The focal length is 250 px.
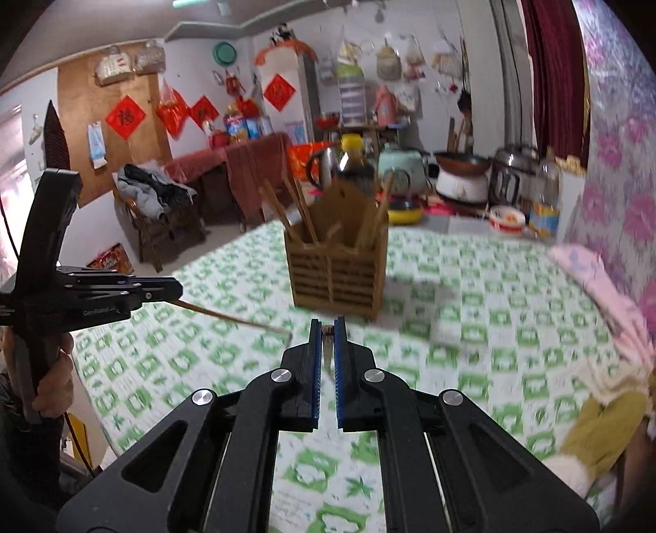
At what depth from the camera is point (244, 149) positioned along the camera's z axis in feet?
5.63

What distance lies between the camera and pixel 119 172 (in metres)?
1.41

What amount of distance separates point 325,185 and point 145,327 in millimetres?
1022

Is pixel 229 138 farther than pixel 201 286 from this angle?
Yes

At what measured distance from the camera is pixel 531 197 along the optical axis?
689 mm

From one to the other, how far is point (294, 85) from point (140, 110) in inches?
61.43

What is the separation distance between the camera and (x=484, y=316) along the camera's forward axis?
342mm

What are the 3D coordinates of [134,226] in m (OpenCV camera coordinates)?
(-1.569, -0.290, 1.582)

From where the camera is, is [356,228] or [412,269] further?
[412,269]

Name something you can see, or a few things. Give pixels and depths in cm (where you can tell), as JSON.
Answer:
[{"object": "plush toy", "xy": [602, 422]}, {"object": "slatted wooden utensil holder", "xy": [335, 271], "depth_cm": 36.2}, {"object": "pink cloth", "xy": [606, 299]}]

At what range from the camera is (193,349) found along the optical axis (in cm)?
32.7

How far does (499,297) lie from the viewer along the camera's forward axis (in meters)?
0.38

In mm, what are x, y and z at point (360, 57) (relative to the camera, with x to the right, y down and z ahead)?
(321, -2071, 1910)

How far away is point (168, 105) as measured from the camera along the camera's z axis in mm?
1744

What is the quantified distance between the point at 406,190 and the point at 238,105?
256.5cm

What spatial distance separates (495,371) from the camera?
0.25 meters

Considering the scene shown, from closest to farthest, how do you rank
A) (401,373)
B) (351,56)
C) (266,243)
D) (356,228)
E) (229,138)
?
(401,373)
(356,228)
(266,243)
(229,138)
(351,56)

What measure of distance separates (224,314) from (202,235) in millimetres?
2072
